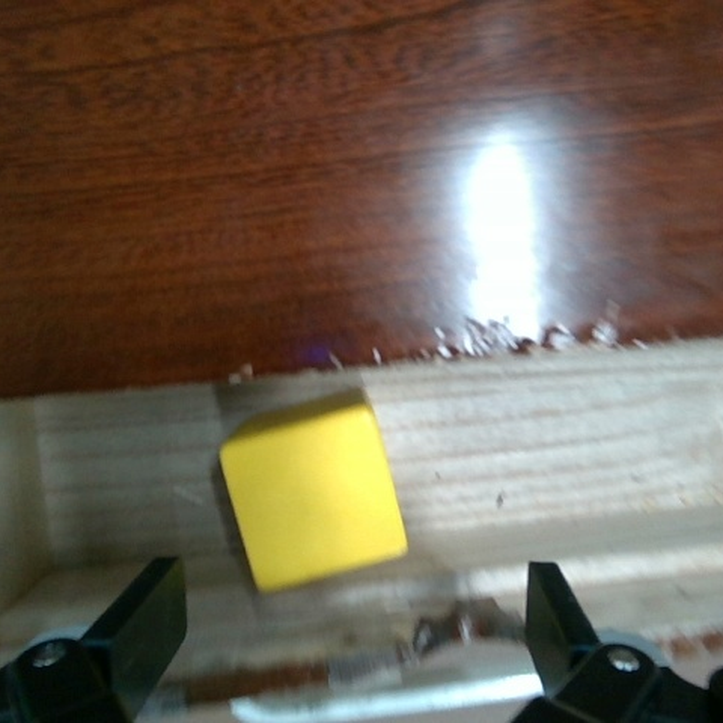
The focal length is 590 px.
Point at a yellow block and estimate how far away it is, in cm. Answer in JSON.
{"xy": [303, 467], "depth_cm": 18.2}
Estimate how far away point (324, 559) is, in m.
0.18
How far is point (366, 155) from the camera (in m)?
0.14
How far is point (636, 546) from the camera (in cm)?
21.9
